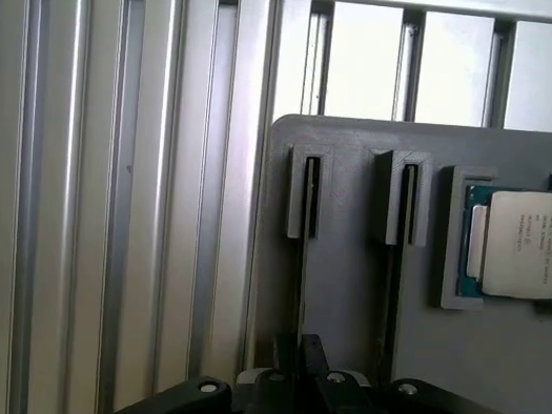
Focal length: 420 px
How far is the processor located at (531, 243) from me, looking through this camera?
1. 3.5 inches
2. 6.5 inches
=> 2. 6.5 inches
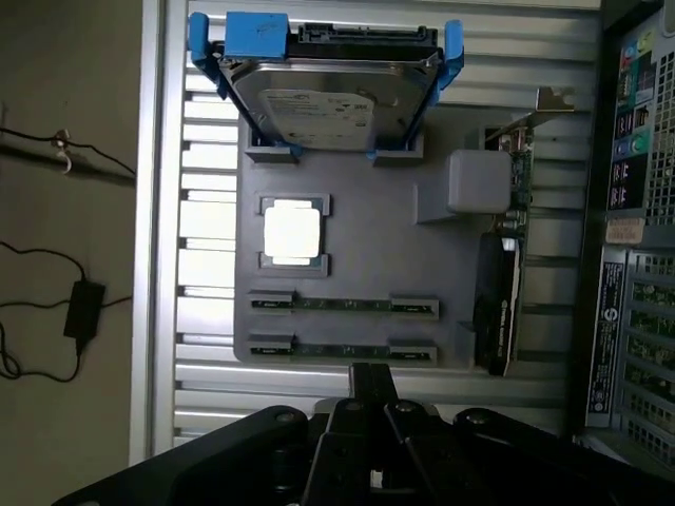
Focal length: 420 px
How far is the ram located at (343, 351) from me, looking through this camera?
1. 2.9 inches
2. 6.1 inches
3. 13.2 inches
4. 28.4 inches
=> 3. 13.2 inches
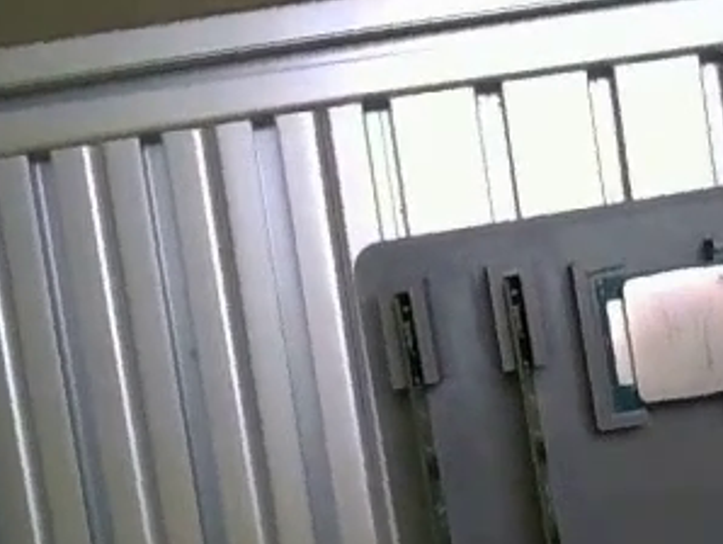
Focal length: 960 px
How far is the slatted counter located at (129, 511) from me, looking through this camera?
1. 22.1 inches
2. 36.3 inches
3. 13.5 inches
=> 3. 13.5 inches
